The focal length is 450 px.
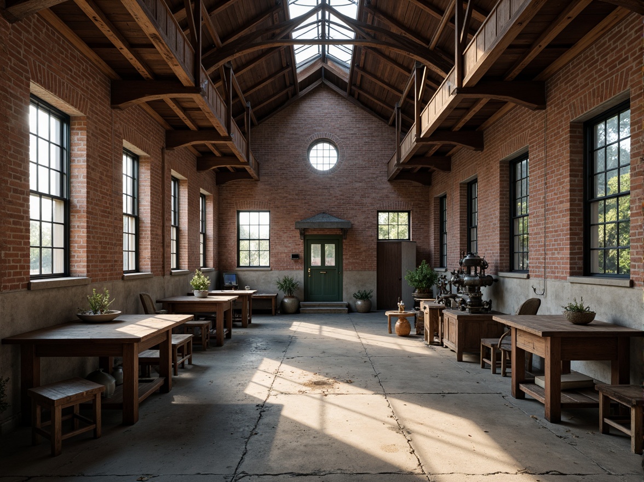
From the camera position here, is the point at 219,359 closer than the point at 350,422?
No

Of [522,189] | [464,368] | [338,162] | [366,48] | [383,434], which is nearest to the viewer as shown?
[383,434]

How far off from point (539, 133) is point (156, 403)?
6.60 meters

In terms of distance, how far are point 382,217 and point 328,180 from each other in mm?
2107

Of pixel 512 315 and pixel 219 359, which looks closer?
pixel 512 315

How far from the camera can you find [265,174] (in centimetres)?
1443

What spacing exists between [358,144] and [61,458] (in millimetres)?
12347

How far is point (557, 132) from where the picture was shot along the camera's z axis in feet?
21.1

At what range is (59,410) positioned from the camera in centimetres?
376

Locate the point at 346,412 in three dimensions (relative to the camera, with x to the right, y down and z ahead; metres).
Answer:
(0.26, 1.81, 4.75)

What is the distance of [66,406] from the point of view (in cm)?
380

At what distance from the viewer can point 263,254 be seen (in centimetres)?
1454

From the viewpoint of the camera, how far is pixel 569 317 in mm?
4859

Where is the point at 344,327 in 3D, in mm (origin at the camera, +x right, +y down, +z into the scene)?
(532, 2083, 10828)

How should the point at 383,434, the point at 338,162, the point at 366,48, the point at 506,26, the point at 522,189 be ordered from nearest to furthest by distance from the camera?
the point at 383,434 → the point at 506,26 → the point at 522,189 → the point at 366,48 → the point at 338,162

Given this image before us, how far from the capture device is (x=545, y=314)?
21.8 feet

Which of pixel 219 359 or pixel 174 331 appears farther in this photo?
pixel 174 331

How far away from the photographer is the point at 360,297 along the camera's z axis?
46.3 feet

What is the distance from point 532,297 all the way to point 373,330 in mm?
4103

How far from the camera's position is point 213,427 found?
4.36 m

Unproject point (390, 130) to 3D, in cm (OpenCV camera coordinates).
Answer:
(222, -358, 1457)

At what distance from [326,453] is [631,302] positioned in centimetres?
357

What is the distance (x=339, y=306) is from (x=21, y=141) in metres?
10.5
